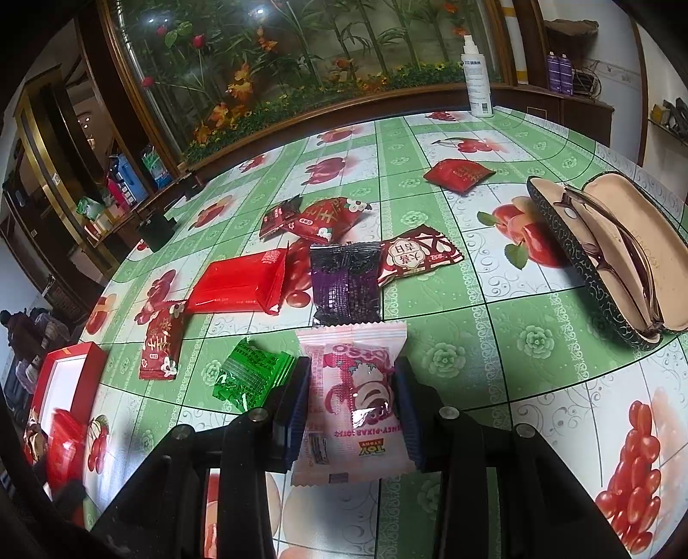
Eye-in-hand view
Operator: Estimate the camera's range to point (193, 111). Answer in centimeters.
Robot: 93.3 cm
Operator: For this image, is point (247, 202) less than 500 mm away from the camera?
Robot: yes
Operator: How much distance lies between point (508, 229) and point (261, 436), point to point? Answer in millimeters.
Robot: 197 mm
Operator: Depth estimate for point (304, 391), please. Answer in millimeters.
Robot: 97 mm
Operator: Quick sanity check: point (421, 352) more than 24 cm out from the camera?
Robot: no
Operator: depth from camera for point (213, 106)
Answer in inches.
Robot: 36.3 in
